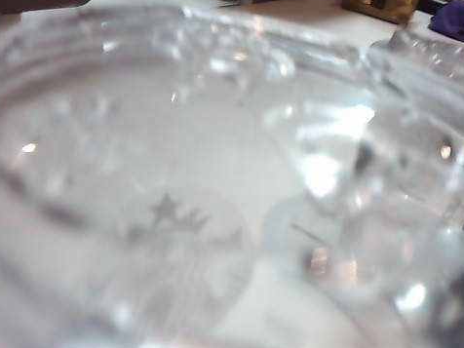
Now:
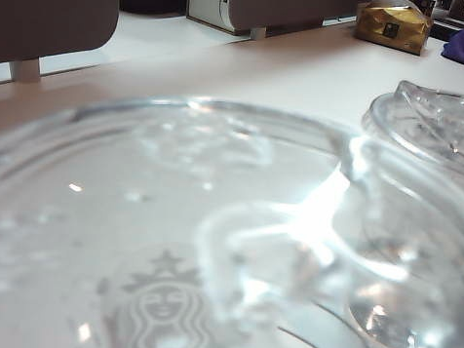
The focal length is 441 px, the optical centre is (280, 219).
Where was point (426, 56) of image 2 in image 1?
[413, 27]
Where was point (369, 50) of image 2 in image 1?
[358, 19]
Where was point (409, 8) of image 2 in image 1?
out of view
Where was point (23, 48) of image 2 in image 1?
[7, 0]
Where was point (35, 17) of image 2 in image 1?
out of view
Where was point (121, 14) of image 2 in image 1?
out of view
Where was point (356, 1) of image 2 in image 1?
out of view
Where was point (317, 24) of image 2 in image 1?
out of view
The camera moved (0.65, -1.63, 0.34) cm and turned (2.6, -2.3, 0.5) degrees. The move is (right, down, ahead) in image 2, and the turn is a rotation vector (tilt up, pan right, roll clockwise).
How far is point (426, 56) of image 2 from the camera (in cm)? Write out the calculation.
Match in image 1: (413, 27)
Lens distortion: small
Corrected for the turn = (413, 27) rotated by (-2.6, 2.3, -0.5) degrees = (428, 47)
Parallax in y = 47 − 56 = -9 px, too small to triangulate
Depth ≈ 84.6 cm
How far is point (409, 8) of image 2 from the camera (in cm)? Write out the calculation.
Match in image 1: out of view, so can't triangulate
Depth ≈ 83.4 cm
